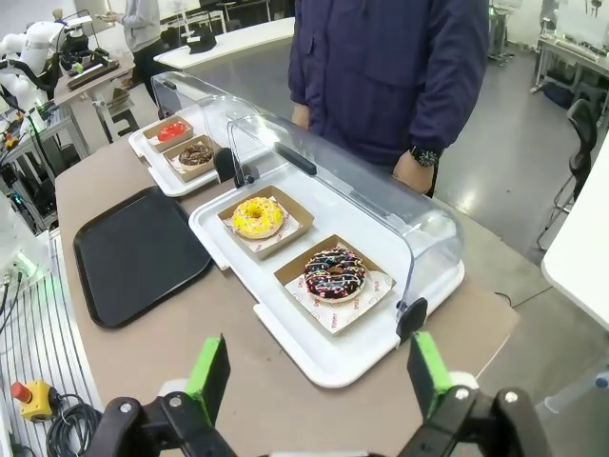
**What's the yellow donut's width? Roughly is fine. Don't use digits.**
Ninety-three millimetres.

